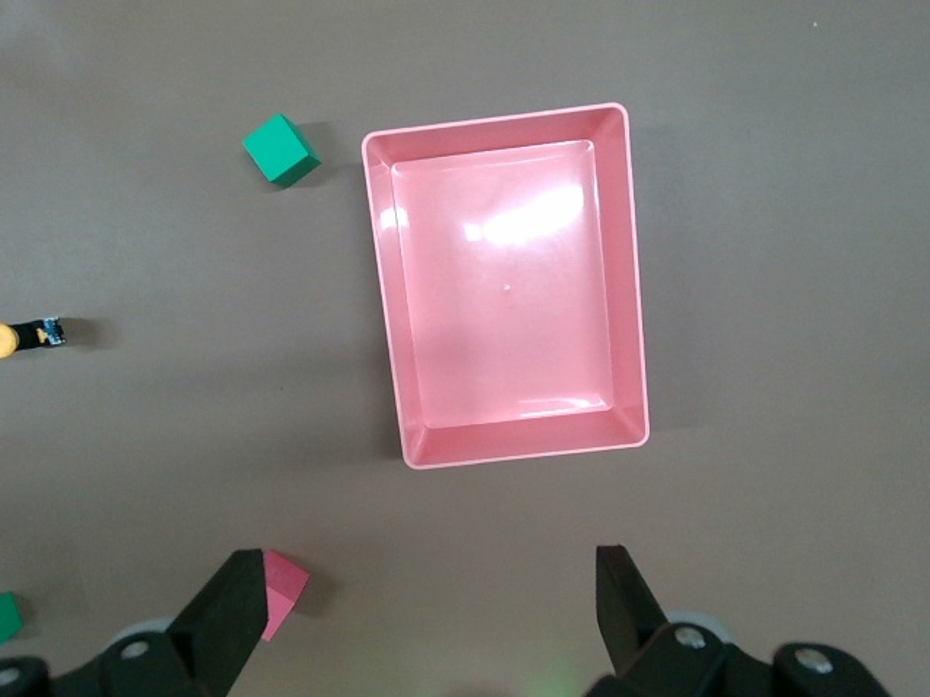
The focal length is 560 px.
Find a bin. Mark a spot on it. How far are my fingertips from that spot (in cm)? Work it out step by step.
Where the fingertips would meet: pixel (431, 555), depth ≈ 16.4 cm
Bin: pixel (400, 363), depth ≈ 57.1 cm
Ahead = object depth − fingertip depth = 57.1 − 16.4 = 40.7 cm
Right of the fingertips ≈ -5.8 cm
Down from the fingertips ≈ -4.7 cm
Straight-line distance = √(ahead² + right² + down²) = √(40.7² + (-5.8)² + (-4.7)²) = 41.4 cm
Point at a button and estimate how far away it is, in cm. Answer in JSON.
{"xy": [28, 336], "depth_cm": 59.7}
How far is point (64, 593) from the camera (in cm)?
69.0
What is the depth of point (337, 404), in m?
0.645
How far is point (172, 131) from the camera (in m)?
0.600
